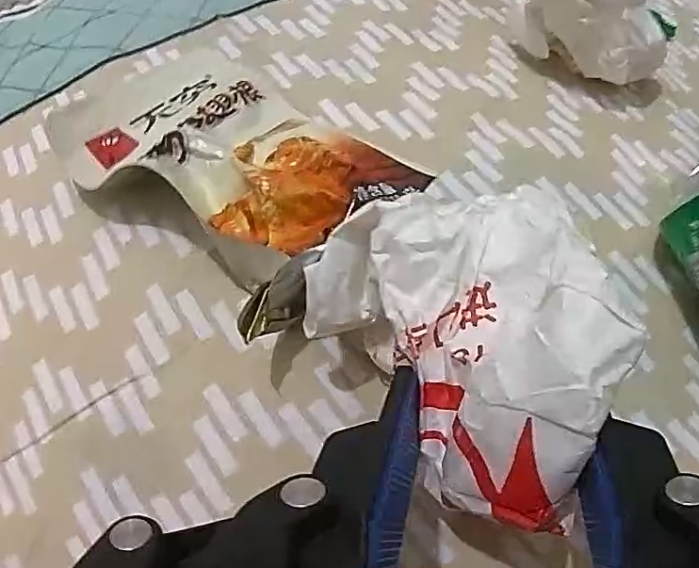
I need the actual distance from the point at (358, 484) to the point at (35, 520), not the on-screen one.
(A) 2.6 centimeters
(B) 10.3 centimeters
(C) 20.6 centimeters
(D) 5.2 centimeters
B
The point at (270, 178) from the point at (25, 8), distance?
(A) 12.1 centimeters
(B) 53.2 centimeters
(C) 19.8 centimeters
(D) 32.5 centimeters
C
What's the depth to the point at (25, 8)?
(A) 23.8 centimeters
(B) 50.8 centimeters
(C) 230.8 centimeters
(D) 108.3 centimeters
A
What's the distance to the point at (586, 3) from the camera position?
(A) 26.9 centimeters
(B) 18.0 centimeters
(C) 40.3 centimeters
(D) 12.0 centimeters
B
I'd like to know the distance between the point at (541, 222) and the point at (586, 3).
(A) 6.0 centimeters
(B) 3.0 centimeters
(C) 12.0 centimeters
C
